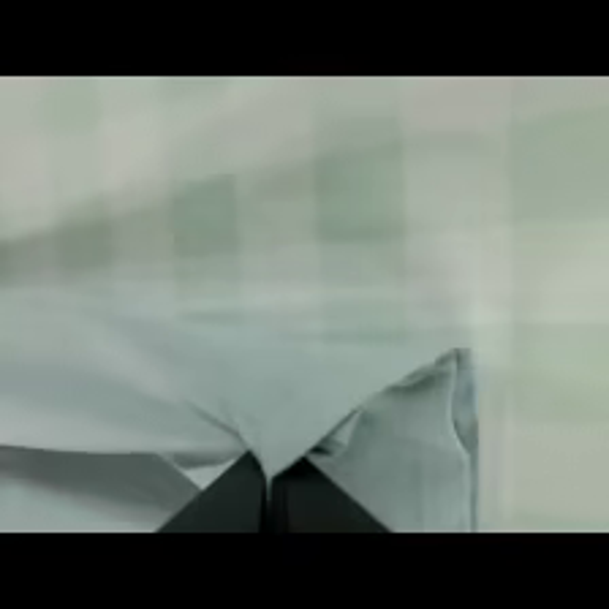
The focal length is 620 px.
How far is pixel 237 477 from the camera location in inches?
6.42

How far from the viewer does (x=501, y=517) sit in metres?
0.257

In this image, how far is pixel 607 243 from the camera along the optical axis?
0.218 m

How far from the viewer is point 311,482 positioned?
15.9 cm

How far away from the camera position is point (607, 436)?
231mm

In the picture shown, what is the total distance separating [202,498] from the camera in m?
0.148
